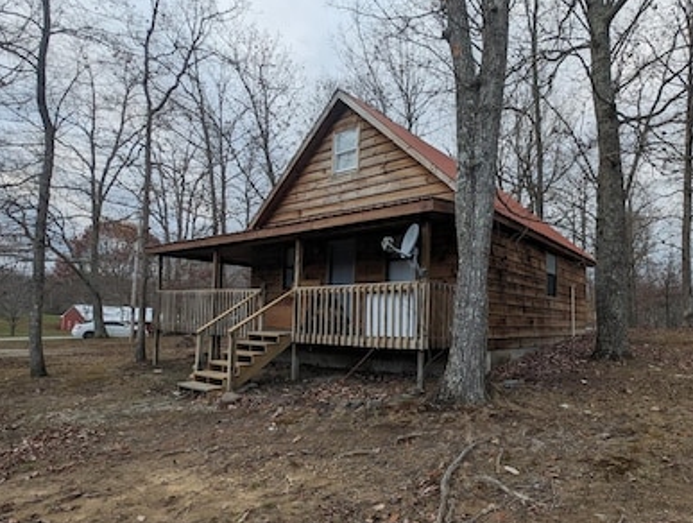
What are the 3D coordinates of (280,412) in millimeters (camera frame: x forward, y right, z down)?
(7260, -963, 2370)

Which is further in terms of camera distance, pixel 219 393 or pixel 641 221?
pixel 641 221

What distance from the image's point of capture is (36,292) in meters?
12.8

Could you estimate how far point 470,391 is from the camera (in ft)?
19.5

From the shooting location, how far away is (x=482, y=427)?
5241 millimetres

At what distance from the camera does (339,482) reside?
4434 mm

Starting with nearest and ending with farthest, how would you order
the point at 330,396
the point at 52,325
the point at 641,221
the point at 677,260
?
the point at 330,396 → the point at 641,221 → the point at 677,260 → the point at 52,325

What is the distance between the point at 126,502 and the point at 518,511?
3616 millimetres

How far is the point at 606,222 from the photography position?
8400 mm

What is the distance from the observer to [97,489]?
16.3 feet

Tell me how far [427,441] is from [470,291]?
212cm

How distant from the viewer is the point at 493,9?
652 cm

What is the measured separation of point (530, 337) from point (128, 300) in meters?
35.6

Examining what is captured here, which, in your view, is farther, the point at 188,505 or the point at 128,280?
the point at 128,280

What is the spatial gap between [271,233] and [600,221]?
23.0 feet

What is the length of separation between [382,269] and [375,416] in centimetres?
500

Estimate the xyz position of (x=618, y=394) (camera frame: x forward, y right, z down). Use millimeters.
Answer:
(6122, 4018, 1964)

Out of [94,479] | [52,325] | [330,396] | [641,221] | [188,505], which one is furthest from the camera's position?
[52,325]

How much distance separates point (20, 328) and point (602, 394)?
46.4 m

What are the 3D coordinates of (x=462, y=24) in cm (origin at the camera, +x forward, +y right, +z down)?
(668, 172, -336)

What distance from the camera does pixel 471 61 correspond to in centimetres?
668

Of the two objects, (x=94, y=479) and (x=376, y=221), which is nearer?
(x=94, y=479)

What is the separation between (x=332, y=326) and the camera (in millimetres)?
9540
